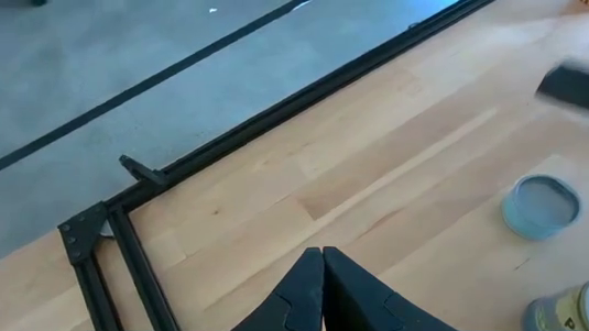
Taking x to grow rightward, would the offset dx = x_centre - x_object for the blue-grey can at pixel (x=541, y=206) be negative or positive?
Answer: Negative.
Measuring the gap starting at the gripper and ending at the yellowish can at pixel (x=584, y=309), which direction would the ruler point, from the camera's view, left or right?
Answer: Right.
